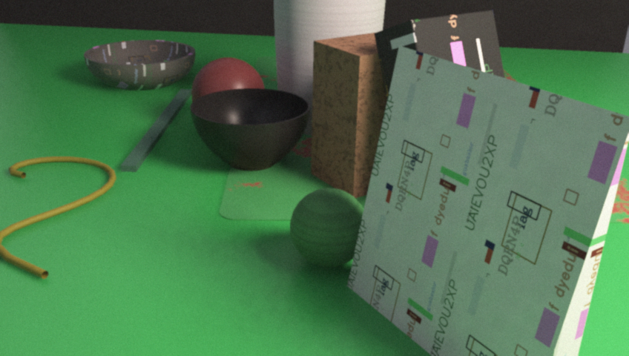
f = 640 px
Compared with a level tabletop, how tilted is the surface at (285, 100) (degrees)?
82 degrees
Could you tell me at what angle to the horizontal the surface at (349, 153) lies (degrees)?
90 degrees
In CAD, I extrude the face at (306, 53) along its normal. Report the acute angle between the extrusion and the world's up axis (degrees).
88 degrees
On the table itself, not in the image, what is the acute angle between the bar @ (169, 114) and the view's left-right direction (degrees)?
88 degrees
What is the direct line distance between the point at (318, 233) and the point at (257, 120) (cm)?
18 centimetres
